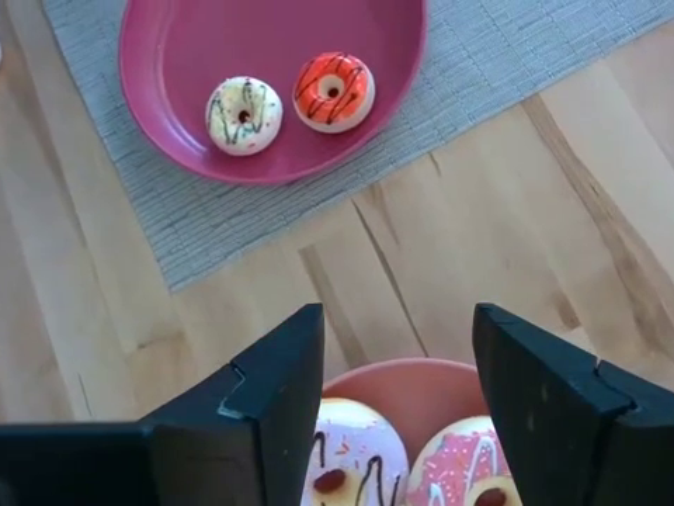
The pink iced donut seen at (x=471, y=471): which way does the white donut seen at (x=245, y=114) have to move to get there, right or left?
right

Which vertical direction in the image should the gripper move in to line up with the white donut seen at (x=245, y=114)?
up

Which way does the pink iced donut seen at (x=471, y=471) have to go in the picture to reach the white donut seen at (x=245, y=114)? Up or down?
up

